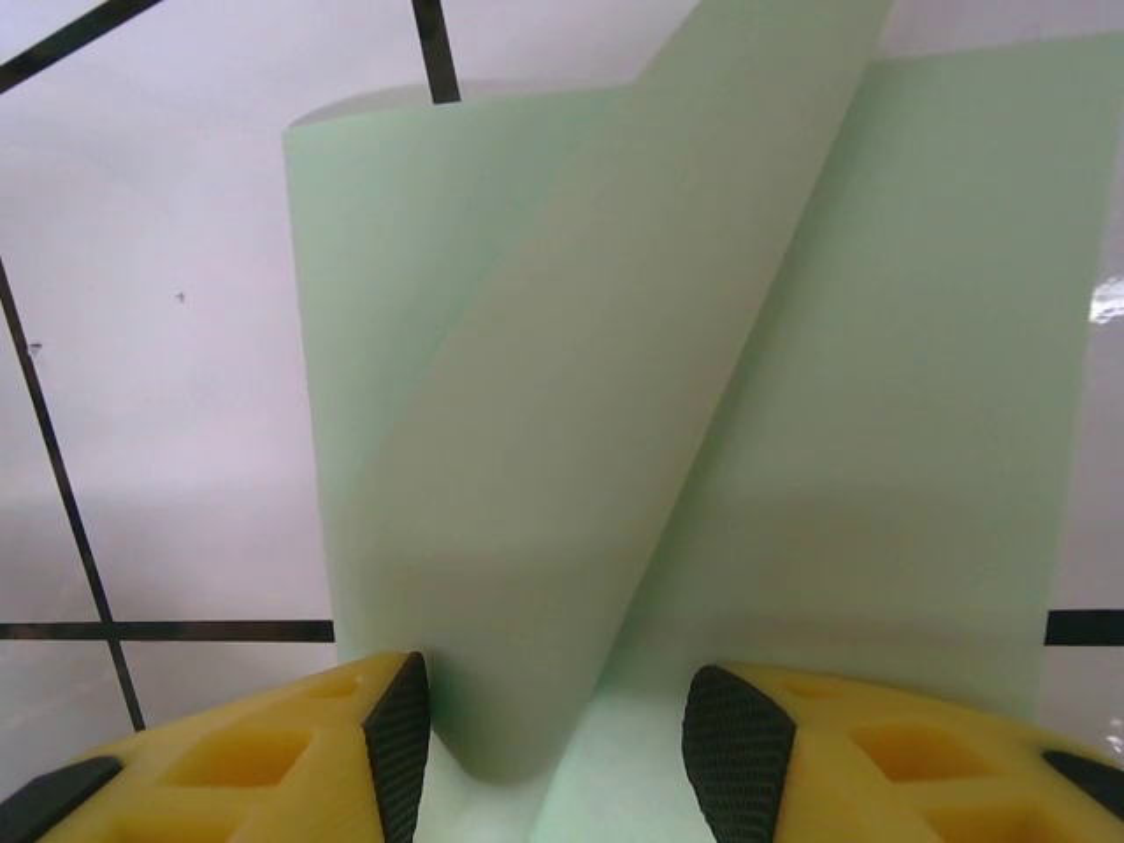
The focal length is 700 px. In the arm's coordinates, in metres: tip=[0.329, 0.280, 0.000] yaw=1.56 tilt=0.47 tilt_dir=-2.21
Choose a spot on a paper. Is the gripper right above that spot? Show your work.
Paper: pixel (580, 439)
Going straight down, the gripper lands at: (576, 685)
Offset right in the picture ≈ 0.004 m
Offset up in the picture ≈ 0.036 m
Picture right, in the arm's axes = (cos(yaw), sin(yaw)) = (cos(1.56), sin(1.56)) = (0.011, 1.000)
Picture up, in the arm's axes = (-sin(yaw), cos(yaw)) = (-1.000, 0.011)
Move = offset right × picture right + offset up × picture up = 0.004 × (0.011, 1.000) + 0.036 × (-1.000, 0.011) = (-0.036, 0.004) m
New position = tip + move = (0.329, 0.280) + (-0.036, 0.004) = (0.293, 0.284) m
Distance to move = √((-0.036)² + 0.004²) = 0.036 m
Lined up (within 0.02 m)? 0.036 ≥ 0.02, so no
